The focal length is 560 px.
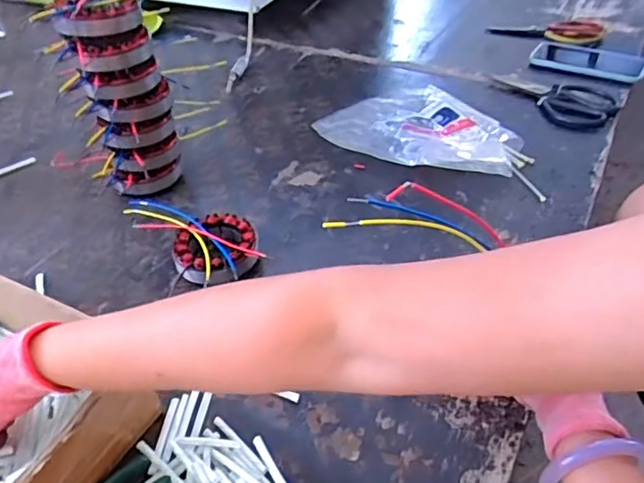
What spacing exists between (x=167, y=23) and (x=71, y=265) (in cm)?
64.7

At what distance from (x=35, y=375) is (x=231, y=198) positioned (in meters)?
0.369

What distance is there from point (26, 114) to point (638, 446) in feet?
2.927

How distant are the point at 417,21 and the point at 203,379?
2.925 feet

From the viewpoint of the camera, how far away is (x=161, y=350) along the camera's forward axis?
322mm

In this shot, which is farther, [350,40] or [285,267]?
[350,40]

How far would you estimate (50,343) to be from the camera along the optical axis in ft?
1.108

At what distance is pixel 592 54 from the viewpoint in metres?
0.878

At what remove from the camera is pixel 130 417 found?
436 millimetres

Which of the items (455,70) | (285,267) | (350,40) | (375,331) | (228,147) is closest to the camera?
(375,331)

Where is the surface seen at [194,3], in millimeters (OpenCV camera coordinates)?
(-235, -438, 1020)

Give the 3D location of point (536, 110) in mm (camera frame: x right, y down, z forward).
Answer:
(302, -184, 782)

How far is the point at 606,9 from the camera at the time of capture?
3.393 feet

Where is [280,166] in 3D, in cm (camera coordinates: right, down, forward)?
(-5.4, -9.8, 72.3)

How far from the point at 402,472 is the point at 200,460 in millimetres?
150

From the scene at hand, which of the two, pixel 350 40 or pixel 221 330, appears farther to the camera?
pixel 350 40

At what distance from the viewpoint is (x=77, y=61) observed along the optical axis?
22.32 inches

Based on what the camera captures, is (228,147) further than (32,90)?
No

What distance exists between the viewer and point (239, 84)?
35.13 inches

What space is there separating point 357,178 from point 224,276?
234 millimetres

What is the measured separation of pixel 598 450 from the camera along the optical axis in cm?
32.9

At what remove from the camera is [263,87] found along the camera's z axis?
0.887m

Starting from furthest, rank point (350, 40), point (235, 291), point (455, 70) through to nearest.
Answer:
point (350, 40), point (455, 70), point (235, 291)
